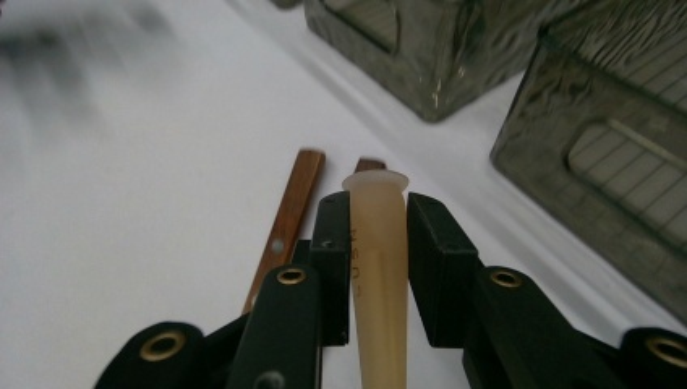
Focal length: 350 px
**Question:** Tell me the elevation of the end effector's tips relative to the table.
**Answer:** roughly 2.5 inches

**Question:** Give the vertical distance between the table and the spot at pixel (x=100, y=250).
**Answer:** roughly 0.0 inches

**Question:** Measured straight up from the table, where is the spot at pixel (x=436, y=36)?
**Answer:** roughly 2.2 inches

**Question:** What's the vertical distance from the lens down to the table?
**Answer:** roughly 6.3 inches

